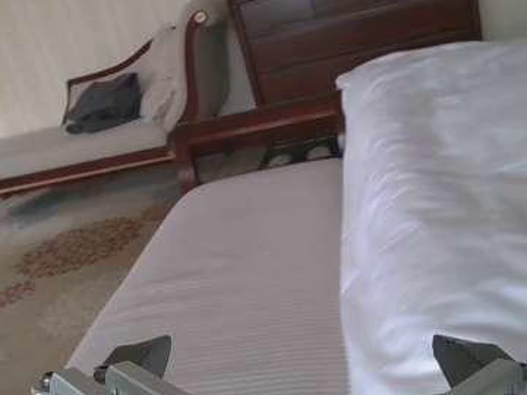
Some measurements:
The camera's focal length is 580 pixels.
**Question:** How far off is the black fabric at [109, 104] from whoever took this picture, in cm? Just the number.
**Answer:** 298.7

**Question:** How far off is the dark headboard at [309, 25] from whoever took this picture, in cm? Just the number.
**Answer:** 280.5

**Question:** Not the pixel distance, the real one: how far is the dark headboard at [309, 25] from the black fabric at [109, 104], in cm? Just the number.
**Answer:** 110.0

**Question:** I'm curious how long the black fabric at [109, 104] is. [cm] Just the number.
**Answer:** 40.8

